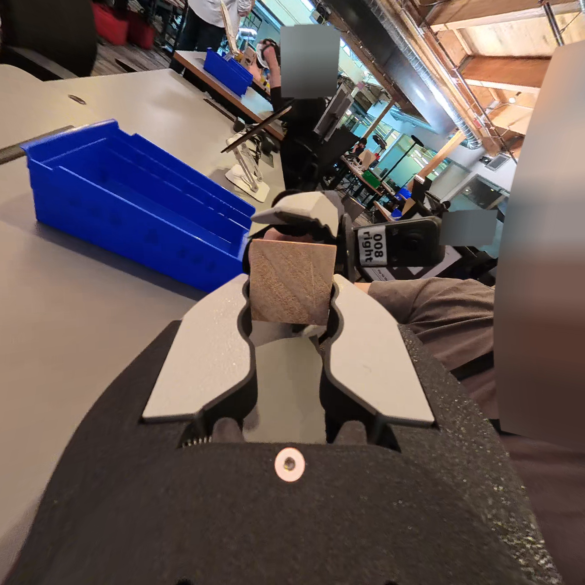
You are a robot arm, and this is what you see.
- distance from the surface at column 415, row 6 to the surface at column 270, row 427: 6.8 m.
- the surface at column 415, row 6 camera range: 4.3 m.
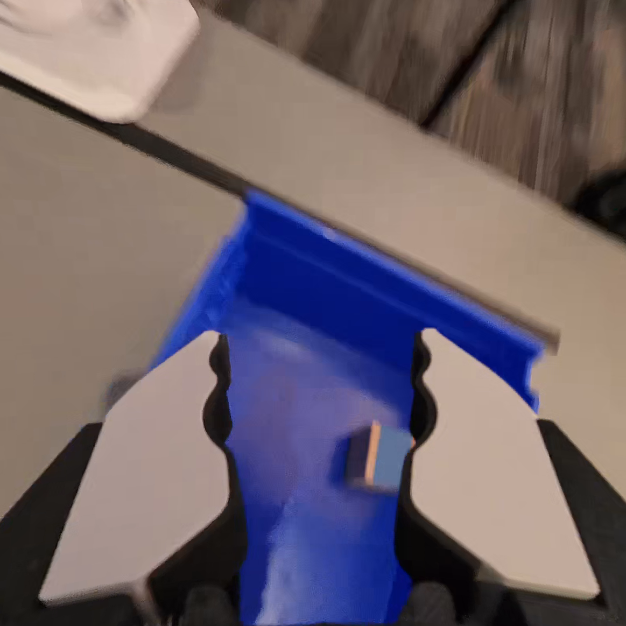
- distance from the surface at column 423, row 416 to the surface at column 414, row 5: 2.2 m.
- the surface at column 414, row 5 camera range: 1.9 m.
